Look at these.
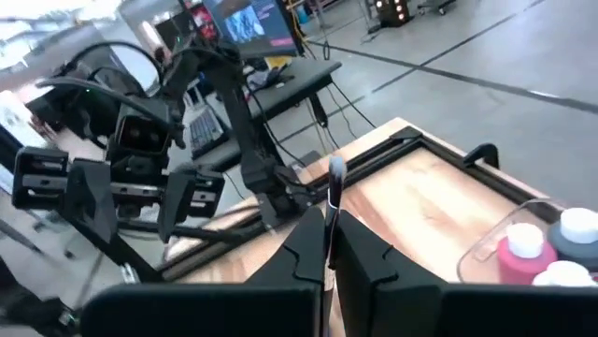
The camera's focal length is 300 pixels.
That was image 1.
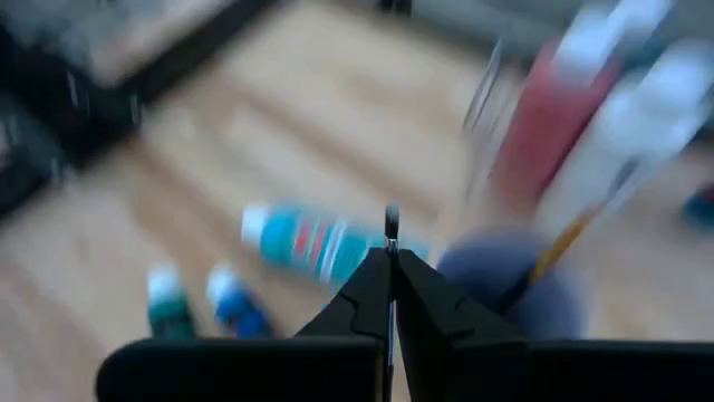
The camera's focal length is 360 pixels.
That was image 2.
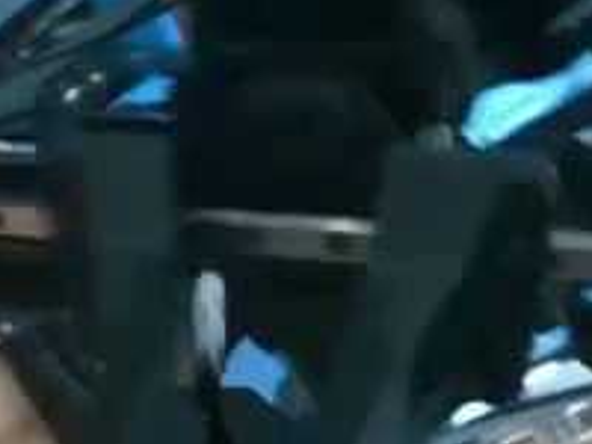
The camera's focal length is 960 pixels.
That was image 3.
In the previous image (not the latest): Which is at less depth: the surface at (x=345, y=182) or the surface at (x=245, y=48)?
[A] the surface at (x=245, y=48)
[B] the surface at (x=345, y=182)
[B] the surface at (x=345, y=182)
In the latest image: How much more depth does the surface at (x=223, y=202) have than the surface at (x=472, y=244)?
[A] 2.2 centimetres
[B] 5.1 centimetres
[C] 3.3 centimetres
[C] 3.3 centimetres
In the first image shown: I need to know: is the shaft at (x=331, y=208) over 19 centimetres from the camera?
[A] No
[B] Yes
[A] No
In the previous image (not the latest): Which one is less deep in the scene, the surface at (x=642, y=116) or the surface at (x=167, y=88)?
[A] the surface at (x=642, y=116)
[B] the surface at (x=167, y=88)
[A] the surface at (x=642, y=116)
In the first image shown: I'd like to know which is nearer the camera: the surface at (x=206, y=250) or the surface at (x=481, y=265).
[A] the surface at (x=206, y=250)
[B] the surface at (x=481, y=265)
[B] the surface at (x=481, y=265)
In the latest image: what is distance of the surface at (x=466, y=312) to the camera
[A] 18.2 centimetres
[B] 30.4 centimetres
[A] 18.2 centimetres
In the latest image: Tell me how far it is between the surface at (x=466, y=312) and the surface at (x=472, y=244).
1.4 centimetres
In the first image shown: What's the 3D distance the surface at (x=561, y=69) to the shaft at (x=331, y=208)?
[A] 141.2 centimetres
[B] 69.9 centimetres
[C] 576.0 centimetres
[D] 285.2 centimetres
[D] 285.2 centimetres
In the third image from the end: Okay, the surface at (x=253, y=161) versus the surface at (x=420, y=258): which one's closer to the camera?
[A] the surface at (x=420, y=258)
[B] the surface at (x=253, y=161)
[A] the surface at (x=420, y=258)
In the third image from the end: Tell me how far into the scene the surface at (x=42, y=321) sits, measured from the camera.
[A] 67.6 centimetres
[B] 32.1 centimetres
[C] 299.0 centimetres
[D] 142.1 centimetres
[A] 67.6 centimetres
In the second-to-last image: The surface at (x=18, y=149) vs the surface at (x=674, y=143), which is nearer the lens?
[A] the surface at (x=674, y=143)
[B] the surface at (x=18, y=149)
[A] the surface at (x=674, y=143)
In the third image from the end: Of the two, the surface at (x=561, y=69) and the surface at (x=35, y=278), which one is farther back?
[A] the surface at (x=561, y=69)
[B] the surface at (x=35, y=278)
[B] the surface at (x=35, y=278)
